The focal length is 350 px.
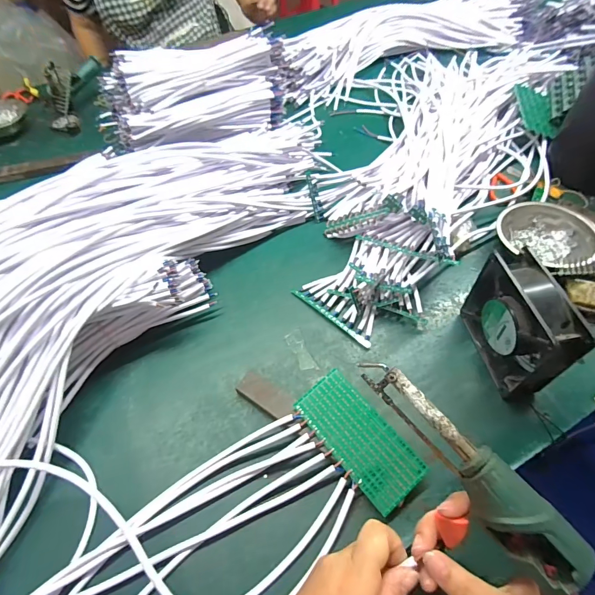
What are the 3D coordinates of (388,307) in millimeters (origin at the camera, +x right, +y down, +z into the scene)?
(120, 13, 464)

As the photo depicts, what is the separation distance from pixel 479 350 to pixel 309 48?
0.752 meters

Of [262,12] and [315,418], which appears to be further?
[262,12]

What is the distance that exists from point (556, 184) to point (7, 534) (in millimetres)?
884

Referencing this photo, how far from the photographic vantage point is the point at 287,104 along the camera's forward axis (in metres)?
0.797

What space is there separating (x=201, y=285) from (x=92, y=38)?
1.290 metres

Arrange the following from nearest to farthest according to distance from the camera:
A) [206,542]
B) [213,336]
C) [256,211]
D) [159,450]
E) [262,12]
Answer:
1. [206,542]
2. [159,450]
3. [213,336]
4. [256,211]
5. [262,12]

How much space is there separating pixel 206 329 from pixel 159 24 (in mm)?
1167

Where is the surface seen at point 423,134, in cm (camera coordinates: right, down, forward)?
(21.2, -27.3, 59.6)

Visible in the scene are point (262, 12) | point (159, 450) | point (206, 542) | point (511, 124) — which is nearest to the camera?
point (206, 542)

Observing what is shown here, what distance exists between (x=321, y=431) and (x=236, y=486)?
3.99 inches

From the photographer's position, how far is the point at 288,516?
1.131 feet

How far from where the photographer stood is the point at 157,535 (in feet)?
1.018

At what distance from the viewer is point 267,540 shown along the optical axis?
0.333 metres

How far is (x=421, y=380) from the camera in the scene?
40.8 cm

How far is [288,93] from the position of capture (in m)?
0.804

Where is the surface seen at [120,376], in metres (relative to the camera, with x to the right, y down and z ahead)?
(-0.222, 0.100, 0.443)

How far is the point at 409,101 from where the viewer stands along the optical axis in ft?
2.404

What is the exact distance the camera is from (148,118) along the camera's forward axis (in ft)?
2.011

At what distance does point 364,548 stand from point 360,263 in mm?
319

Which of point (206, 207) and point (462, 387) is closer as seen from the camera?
point (462, 387)

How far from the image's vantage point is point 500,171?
2.051 ft

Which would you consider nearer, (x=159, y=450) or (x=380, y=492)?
(x=380, y=492)
